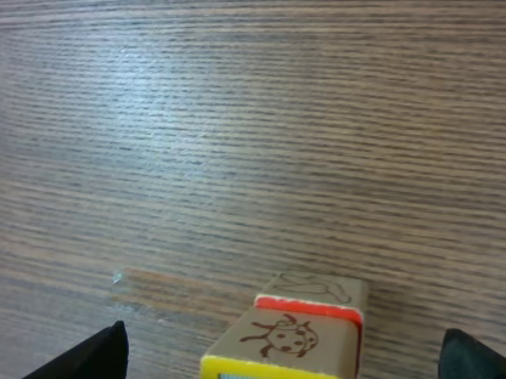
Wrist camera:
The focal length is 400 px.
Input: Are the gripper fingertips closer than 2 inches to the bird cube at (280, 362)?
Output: yes
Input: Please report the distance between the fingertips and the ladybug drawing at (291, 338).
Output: Close to 0.9 centimetres.
